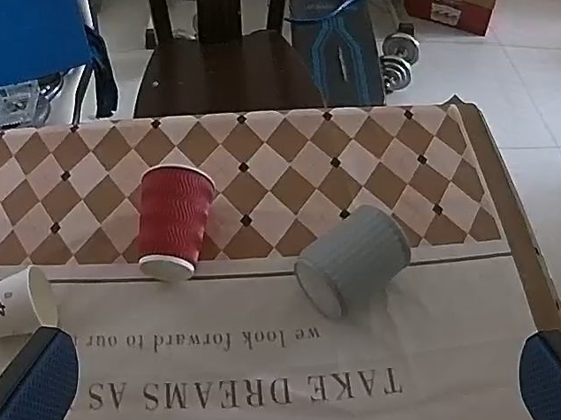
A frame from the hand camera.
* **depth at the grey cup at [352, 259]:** 54.4 cm
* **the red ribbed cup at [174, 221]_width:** 7.6 cm
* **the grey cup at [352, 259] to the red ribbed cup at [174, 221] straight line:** 19.6 cm
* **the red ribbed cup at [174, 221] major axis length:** 13.1 cm
